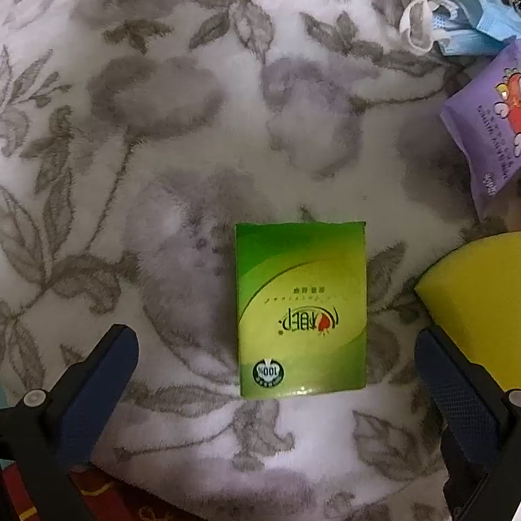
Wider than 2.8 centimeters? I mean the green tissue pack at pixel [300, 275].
Yes.
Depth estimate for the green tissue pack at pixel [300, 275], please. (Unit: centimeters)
Maybe 11.4 centimeters.
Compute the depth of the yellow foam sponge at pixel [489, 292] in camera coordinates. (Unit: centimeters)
Its depth is about 11.3 centimeters.
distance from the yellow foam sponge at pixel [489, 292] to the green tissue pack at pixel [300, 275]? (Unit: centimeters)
Best guess: 7.9 centimeters.
